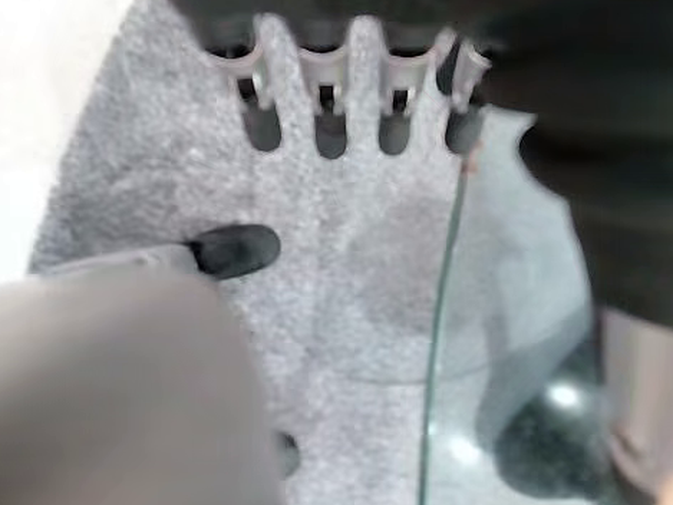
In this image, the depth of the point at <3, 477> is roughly 136 millimetres.
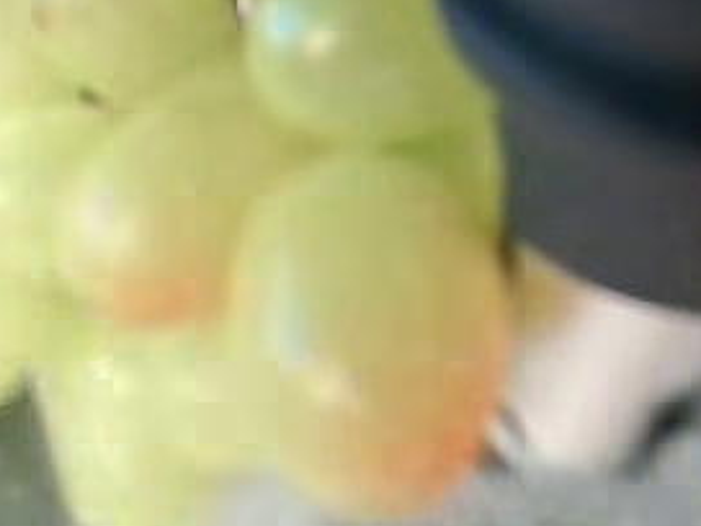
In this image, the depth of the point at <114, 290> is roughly 76 millimetres.
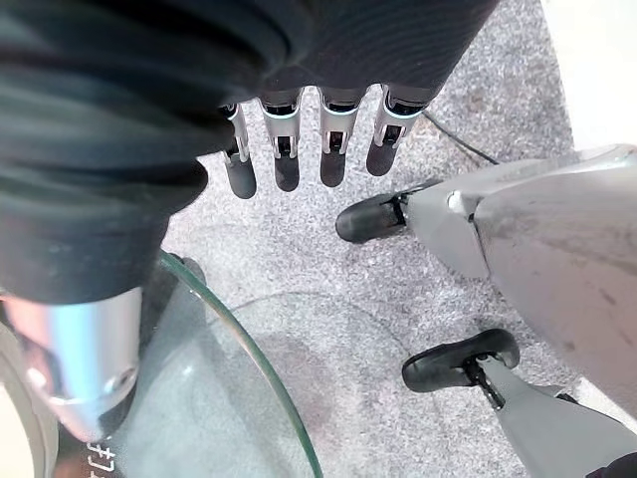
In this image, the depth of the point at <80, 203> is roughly 39 millimetres.
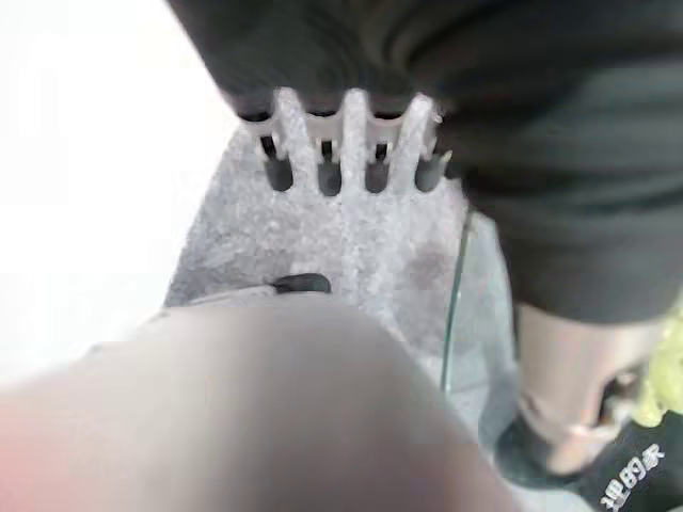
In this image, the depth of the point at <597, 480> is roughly 338 millimetres.
